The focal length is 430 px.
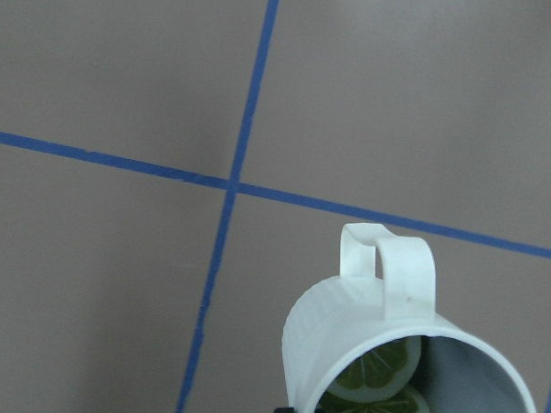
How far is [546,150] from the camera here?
46.6cm

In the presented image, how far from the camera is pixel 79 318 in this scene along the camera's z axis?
1.318ft

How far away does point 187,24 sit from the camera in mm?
400

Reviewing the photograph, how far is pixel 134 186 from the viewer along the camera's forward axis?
15.82 inches

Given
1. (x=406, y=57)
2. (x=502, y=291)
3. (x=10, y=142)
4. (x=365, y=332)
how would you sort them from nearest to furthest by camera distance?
(x=365, y=332) < (x=10, y=142) < (x=406, y=57) < (x=502, y=291)

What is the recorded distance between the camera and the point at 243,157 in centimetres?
41.4

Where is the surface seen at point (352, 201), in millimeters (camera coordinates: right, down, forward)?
(78, -5, 432)

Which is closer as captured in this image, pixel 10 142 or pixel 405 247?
pixel 405 247

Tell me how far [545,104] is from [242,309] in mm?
392

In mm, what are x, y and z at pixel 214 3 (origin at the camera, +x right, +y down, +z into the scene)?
(-58, -194, 403)

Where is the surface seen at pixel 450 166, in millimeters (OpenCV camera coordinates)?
(183, -42, 447)

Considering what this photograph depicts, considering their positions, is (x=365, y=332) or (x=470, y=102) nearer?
(x=365, y=332)

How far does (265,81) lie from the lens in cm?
41.2

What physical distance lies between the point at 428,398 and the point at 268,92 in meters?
0.303

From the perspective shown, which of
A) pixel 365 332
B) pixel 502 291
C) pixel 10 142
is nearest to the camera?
pixel 365 332

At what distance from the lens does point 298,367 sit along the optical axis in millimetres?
169

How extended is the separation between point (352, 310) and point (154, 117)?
0.297 m

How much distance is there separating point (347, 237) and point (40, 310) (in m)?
0.318

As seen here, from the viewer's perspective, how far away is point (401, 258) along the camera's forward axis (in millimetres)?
165

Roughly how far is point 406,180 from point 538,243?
0.559 feet

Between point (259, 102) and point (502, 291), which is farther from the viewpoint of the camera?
point (502, 291)

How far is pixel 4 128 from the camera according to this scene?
381 mm

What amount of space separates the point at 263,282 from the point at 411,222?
0.165 metres
